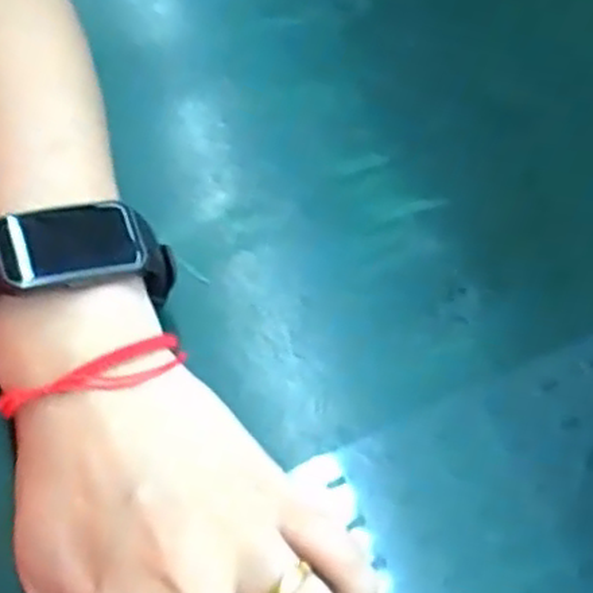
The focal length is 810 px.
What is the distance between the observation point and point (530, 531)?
26.6 centimetres

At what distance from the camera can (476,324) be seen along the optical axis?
0.30 m

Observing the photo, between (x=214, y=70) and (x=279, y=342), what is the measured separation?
14.7cm

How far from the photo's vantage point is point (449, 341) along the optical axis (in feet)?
0.96

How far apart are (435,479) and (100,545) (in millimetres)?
117

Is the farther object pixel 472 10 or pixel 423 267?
pixel 472 10

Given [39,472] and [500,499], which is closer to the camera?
[39,472]

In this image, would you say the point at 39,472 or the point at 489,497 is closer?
the point at 39,472

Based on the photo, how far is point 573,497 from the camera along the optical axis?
10.73 inches

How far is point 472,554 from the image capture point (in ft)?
0.86

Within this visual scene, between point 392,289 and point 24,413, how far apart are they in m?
0.14

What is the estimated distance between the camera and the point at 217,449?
0.23m

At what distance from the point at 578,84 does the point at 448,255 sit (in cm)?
10.2

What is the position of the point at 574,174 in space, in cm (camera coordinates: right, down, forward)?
(11.1, -4.7, 34.0)

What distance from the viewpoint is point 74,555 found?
0.704 ft

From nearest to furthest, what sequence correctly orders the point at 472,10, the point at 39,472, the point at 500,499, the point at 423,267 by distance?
1. the point at 39,472
2. the point at 500,499
3. the point at 423,267
4. the point at 472,10

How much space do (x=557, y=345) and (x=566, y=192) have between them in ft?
0.24

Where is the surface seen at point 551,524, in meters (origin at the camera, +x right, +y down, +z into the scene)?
(0.085, 0.077, 0.268)

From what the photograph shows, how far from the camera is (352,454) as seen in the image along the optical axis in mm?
274

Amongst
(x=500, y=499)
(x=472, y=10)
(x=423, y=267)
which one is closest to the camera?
(x=500, y=499)

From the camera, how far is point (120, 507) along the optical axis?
0.21 m

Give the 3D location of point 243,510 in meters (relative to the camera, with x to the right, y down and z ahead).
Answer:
(-0.015, 0.060, 0.221)
